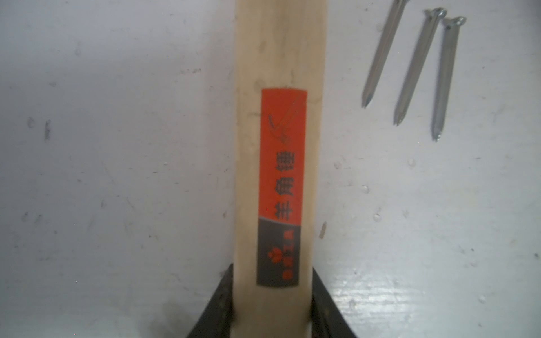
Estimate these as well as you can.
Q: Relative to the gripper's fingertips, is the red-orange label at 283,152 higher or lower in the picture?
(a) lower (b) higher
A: (b) higher
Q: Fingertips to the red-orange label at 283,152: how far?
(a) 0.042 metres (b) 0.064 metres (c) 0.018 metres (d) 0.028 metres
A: (b) 0.064 metres
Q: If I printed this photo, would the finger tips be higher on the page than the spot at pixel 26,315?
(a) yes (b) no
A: (a) yes
